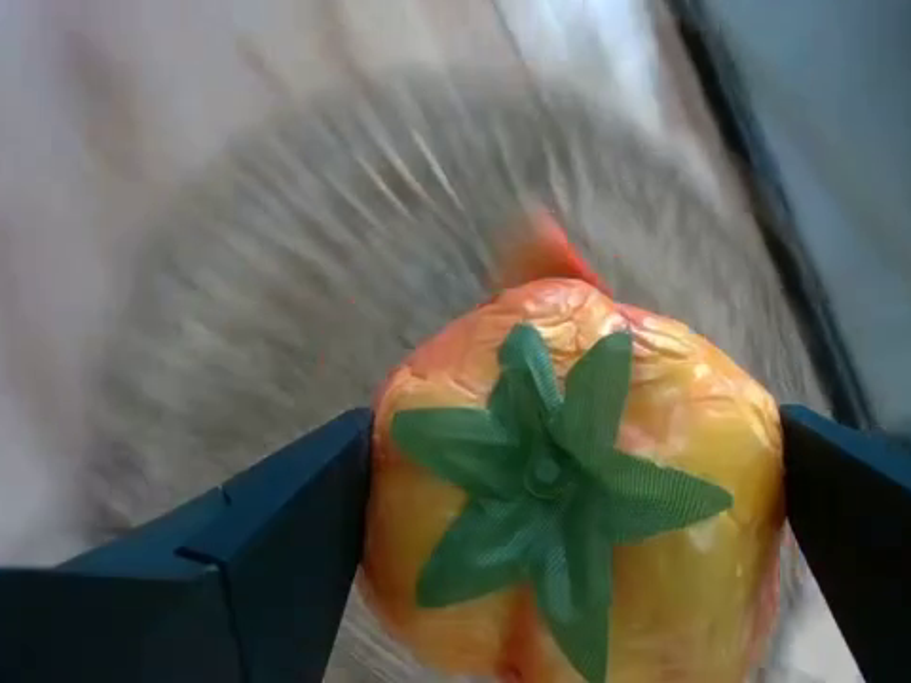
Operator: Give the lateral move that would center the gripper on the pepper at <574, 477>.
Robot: left 0.005 m
